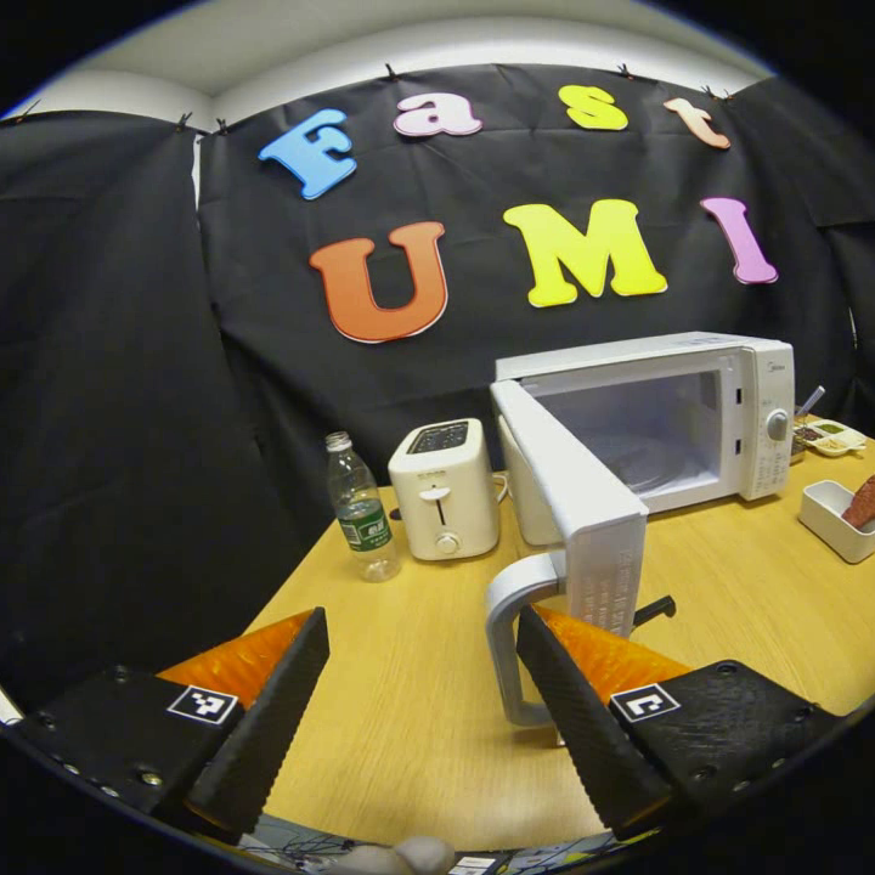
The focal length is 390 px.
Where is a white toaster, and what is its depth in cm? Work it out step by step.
Position in the image: (442, 478)
Edges: (399, 501), (492, 481)
Size in pixels = √((492 - 399)² + (501 - 481)²) = 95 px
Real size ≈ 11.5 cm
Distance = focal length × real size / size in pixels = 390 × 11.5 / 95 = 47.2 cm
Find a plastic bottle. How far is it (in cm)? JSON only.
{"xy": [351, 481], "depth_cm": 43.2}
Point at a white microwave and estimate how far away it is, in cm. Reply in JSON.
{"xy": [675, 402], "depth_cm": 51.9}
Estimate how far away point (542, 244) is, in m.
0.715
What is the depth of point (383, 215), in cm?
71.7
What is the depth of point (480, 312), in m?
0.763
